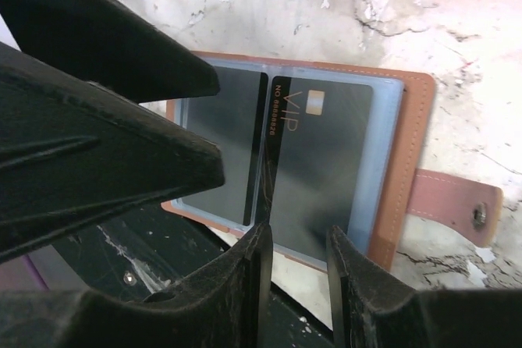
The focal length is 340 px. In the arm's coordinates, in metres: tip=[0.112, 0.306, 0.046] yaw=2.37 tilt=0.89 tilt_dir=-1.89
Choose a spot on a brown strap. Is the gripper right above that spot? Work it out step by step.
Brown strap: at (458, 202)
Spot straight below the gripper: (320, 223)
Error right in the picture ≈ 0.062 m
Error up in the picture ≈ 0.013 m
Picture right, in the arm's axes = (cos(yaw), sin(yaw)) = (cos(2.37), sin(2.37)) = (-0.717, 0.697)
Picture up, in the arm's axes = (-sin(yaw), cos(yaw)) = (-0.697, -0.717)
Move = error right × picture right + error up × picture up = 0.062 × (-0.717, 0.697) + 0.013 × (-0.697, -0.717) = (-0.054, 0.034) m
Goal = tip + move = (0.112, 0.306) + (-0.054, 0.034) = (0.058, 0.340) m
Length of the move = √((-0.054)² + 0.034²) = 0.064 m
Lined up (within 0.02 m)? 0.064 ≥ 0.02, so no
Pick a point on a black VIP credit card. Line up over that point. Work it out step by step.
Black VIP credit card: at (318, 109)
Spot straight below the gripper: (320, 223)
Error right in the picture ≈ 0.000 m
Error up in the picture ≈ 0.056 m
Picture right, in the arm's axes = (cos(yaw), sin(yaw)) = (cos(2.37), sin(2.37)) = (-0.717, 0.697)
Picture up, in the arm's axes = (-sin(yaw), cos(yaw)) = (-0.697, -0.717)
Move = error right × picture right + error up × picture up = 0.000 × (-0.717, 0.697) + 0.056 × (-0.697, -0.717) = (-0.039, -0.040) m
Goal = tip + move = (0.112, 0.306) + (-0.039, -0.040) = (0.073, 0.266) m
Length of the move = √((-0.039)² + (-0.040)²) = 0.056 m
Lined up already (within 0.02 m)? 0.056 ≥ 0.02, so no
